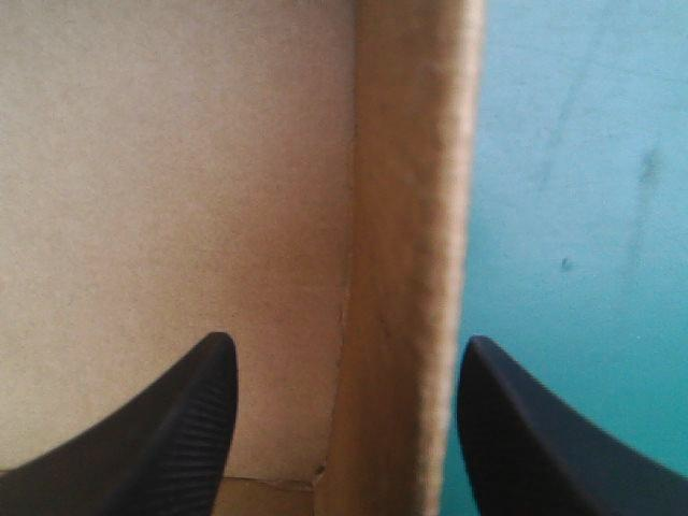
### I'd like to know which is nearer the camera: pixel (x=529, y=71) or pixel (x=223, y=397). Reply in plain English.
That's pixel (x=223, y=397).

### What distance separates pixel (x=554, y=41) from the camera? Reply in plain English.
I'd say 5.9 in.

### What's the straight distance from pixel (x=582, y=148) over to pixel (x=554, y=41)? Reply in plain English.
Roughly 1.3 in.

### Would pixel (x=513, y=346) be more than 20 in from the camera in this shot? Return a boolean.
False

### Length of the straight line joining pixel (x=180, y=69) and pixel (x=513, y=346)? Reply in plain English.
I get 5.2 in.

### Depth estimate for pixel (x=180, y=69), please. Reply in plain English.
About 6.0 in from the camera.

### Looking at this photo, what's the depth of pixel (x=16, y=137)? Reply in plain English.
6.1 in, roughly.

